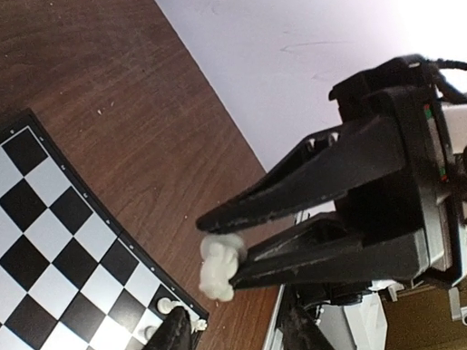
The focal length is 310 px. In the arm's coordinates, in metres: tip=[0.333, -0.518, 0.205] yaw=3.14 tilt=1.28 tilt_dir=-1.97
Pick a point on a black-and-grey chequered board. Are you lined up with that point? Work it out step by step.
Black-and-grey chequered board: at (47, 288)
Spot straight below the gripper: (52, 320)
Gap right in the picture ~ -0.010 m
Gap up in the picture ~ 0.024 m
Picture right, in the arm's axes = (cos(yaw), sin(yaw)) = (cos(3.14), sin(3.14)) = (-1.000, 0.002)
Picture up, in the arm's axes = (-sin(yaw), cos(yaw)) = (-0.002, -1.000)
Move = gap right * picture right + gap up * picture up = -0.010 * (-1.000, 0.002) + 0.024 * (-0.002, -1.000) = (0.010, -0.024) m
New position = tip + move = (0.333, -0.518) + (0.010, -0.024) = (0.343, -0.542) m
Distance to move = sqrt(0.010**2 + (-0.024)**2) = 0.026 m
Lined up (within 0.02 m)? 0.026 >= 0.02, so no
